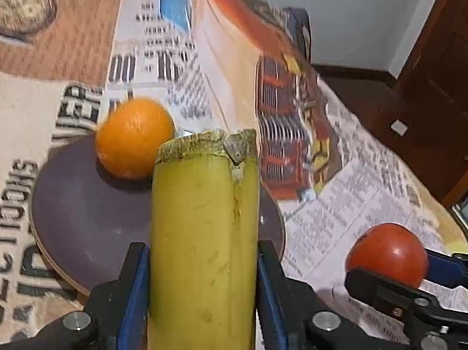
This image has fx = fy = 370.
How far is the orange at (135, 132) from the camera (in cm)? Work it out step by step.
True span ≈ 6.6 cm
Edge pixels: (111, 174), (154, 100)
Apparent span = sqrt((154 - 111)^2 + (174 - 100)^2) = 86 px
Distance = focal length * true span / apparent span = 370 * 6.6 / 86 = 28.4 cm
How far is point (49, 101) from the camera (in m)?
0.351
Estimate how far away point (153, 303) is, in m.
0.104
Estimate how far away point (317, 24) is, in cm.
166.1
